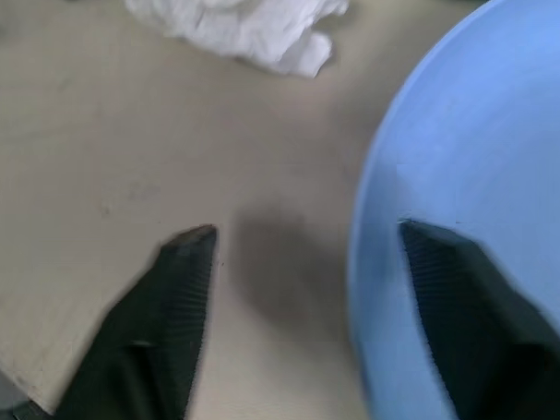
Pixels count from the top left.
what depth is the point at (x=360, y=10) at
Approximately 13.5 cm.
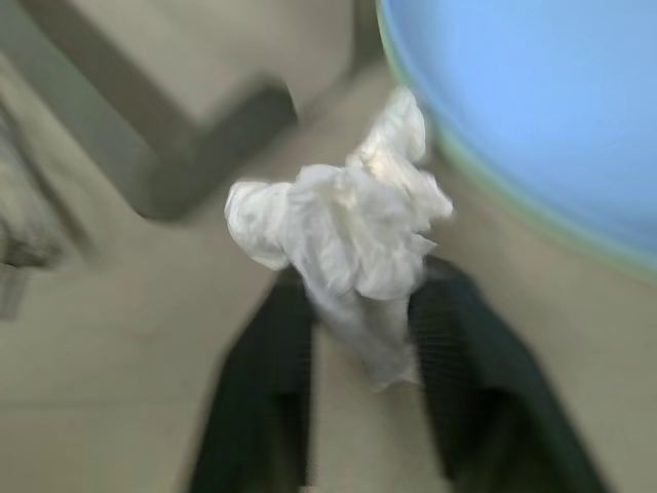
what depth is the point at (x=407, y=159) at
Approximately 10.0 cm.
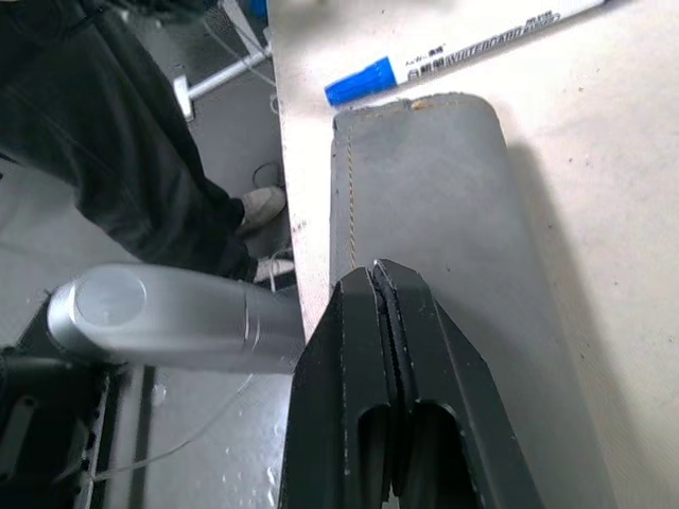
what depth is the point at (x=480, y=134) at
Approximately 13.0 cm.
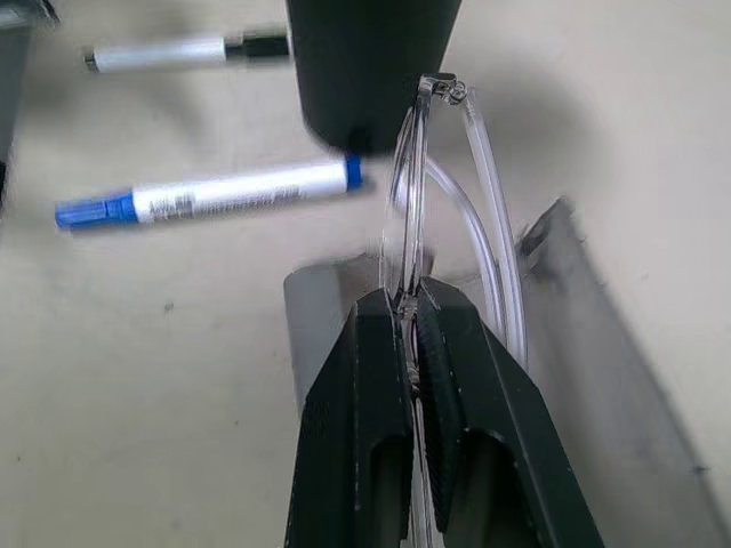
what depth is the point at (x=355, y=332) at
Approximately 7.4 cm.
